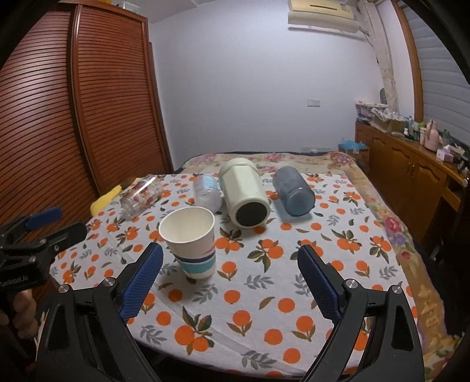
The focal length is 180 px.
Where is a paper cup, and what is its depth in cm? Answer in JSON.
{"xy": [186, 230], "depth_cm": 24.9}
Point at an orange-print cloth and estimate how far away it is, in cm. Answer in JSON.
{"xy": [253, 318], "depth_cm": 17.3}
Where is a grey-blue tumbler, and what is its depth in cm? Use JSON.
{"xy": [296, 195], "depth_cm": 30.5}
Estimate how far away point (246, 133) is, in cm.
217.4
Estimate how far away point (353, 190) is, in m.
0.379
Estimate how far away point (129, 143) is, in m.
1.003
